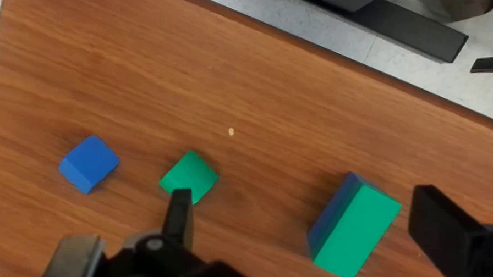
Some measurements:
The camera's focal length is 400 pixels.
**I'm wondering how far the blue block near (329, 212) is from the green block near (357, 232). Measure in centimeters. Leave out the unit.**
3.0

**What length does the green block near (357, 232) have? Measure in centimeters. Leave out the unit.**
6.6

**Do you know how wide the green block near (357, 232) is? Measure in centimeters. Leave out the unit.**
4.6

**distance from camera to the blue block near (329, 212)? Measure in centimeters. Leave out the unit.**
29.5

